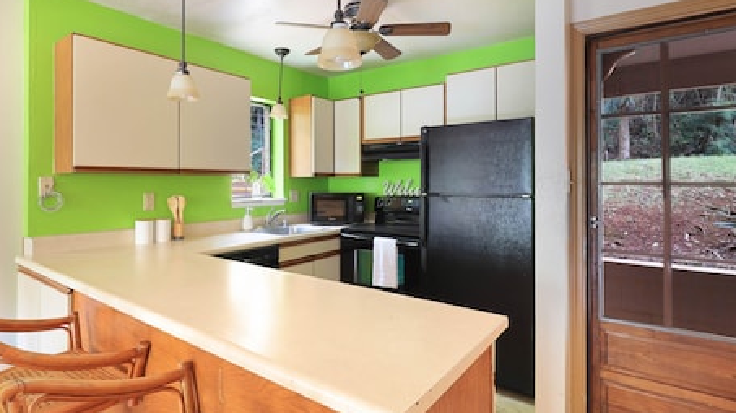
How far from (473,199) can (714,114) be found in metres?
1.15

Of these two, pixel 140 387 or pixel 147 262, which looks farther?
pixel 147 262

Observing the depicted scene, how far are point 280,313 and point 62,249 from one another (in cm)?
183

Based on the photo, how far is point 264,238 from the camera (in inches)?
111

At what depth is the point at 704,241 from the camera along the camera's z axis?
204cm

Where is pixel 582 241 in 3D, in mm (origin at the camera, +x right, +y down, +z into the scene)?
(1059, 171, 2178)

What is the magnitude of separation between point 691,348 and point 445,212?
1316mm

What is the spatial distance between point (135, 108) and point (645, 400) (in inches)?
121

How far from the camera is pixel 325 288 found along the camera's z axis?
1441 mm

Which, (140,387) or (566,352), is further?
(566,352)

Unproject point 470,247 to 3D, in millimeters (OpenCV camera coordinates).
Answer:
(620, 255, 2634)

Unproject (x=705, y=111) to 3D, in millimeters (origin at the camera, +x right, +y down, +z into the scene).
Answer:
(1522, -440, 2019)

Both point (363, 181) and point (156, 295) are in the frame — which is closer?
point (156, 295)

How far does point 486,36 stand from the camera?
3166 millimetres

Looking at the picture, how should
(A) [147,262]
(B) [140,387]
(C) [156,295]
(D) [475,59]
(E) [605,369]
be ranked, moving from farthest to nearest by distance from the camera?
(D) [475,59] > (E) [605,369] > (A) [147,262] > (C) [156,295] > (B) [140,387]

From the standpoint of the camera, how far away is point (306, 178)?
3.98 meters

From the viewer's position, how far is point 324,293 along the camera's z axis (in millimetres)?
1380

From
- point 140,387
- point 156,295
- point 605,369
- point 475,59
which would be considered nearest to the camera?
point 140,387

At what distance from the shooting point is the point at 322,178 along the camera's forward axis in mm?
4165

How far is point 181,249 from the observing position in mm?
2332

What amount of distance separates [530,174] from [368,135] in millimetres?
1694

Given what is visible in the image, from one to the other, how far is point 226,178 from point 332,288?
212cm

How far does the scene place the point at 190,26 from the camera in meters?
2.72
